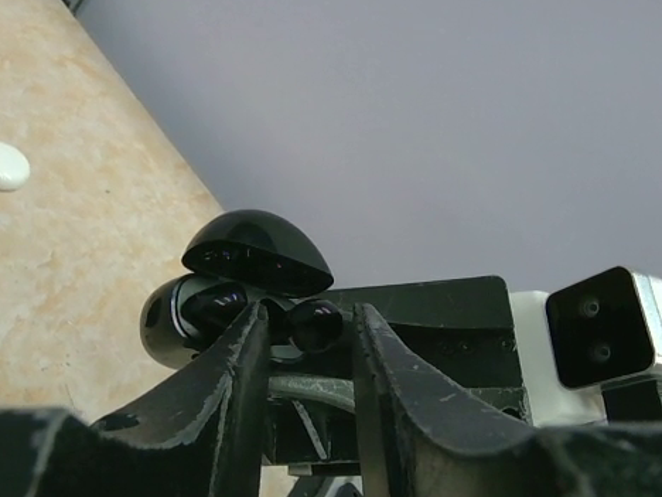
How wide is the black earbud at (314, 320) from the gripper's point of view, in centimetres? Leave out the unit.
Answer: 1.6
